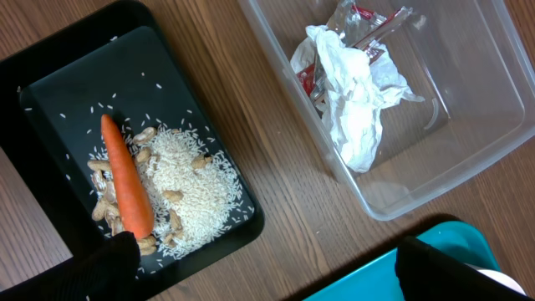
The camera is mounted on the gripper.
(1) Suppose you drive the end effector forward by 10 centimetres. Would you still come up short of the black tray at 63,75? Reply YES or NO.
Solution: YES
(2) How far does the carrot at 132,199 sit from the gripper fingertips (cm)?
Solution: My estimate: 23.4 centimetres.
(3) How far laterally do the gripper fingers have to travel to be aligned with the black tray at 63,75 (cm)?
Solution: 22.2 centimetres left, approximately.
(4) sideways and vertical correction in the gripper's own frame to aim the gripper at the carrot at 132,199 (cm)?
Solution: It's 14.2 centimetres left and 9.6 centimetres down in the gripper's frame.
